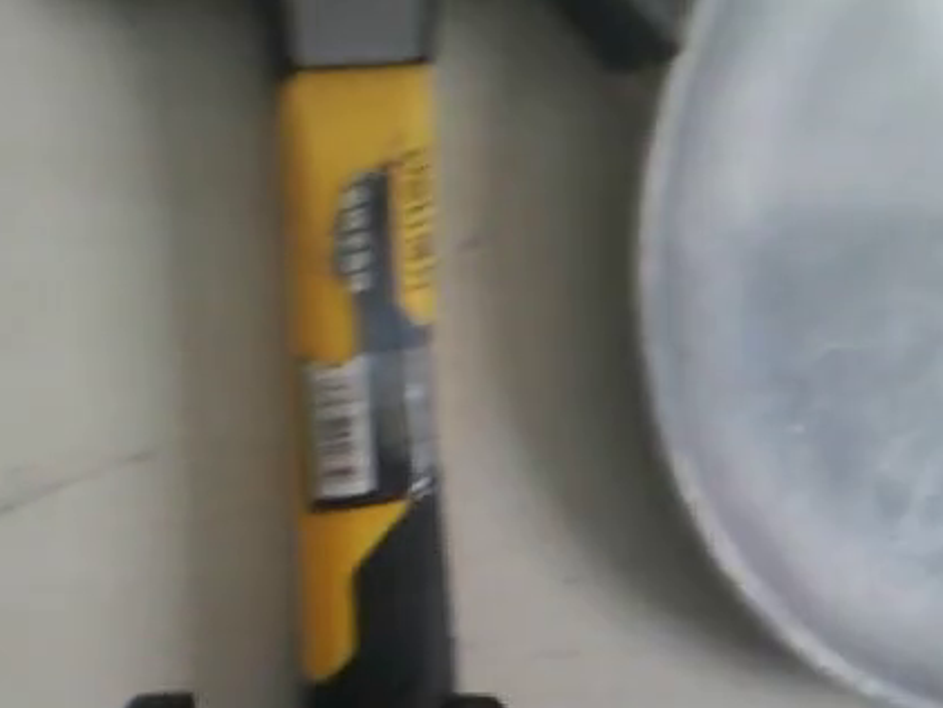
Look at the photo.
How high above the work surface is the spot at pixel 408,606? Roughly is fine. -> 2 centimetres.
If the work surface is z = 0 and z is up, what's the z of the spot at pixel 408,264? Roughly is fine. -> 2 centimetres.
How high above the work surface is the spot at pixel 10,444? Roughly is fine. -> 0 centimetres.
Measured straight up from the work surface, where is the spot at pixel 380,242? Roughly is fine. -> 2 centimetres.
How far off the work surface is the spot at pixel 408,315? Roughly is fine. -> 2 centimetres.
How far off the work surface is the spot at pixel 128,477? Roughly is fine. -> 0 centimetres.
